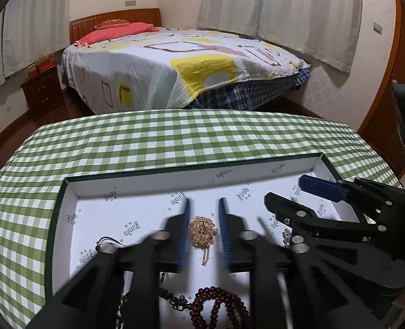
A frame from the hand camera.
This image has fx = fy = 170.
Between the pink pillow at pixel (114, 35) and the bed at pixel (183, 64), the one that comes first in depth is the bed.
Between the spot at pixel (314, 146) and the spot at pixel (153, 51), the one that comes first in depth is the spot at pixel (314, 146).
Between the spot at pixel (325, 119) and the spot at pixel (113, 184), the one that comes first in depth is the spot at pixel (113, 184).
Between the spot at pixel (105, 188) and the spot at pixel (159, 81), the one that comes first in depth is the spot at pixel (105, 188).
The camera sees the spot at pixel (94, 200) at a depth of 16.1 centimeters.
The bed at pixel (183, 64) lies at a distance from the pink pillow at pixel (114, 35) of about 162.3 centimeters.
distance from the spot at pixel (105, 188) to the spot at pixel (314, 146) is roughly 35.2 centimeters
